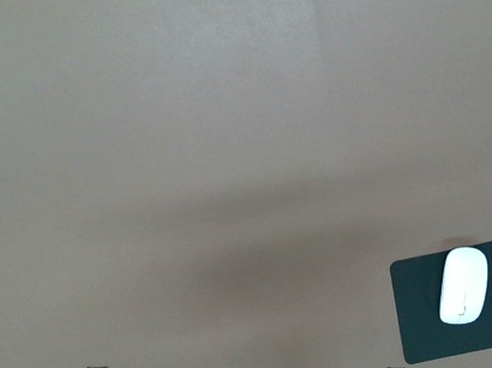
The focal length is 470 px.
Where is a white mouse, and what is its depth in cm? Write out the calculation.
Position in the image: (463, 282)
Opposite edges: (443, 283), (486, 288)
Apparent span = sqrt((486 - 443)^2 + (288 - 283)^2) = 43 px
True span: about 5.7 cm
Distance from the camera = focal length * true span / apparent span = 470 * 5.7 / 43 = 62.3 cm
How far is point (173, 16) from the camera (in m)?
0.55
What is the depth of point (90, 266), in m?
0.62
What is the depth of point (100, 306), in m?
0.64
